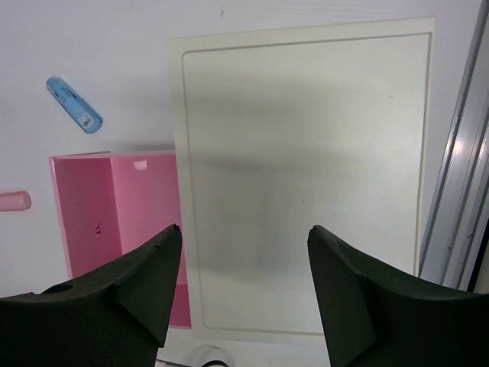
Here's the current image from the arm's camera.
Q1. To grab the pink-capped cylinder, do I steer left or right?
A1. The answer is left.

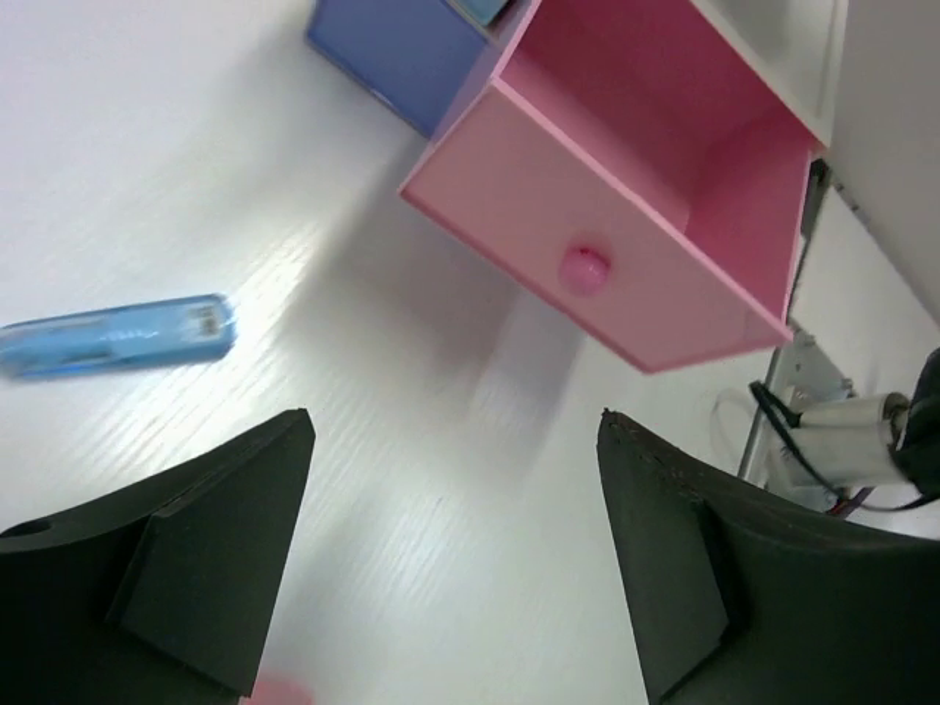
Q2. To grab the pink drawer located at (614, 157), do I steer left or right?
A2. The answer is right.

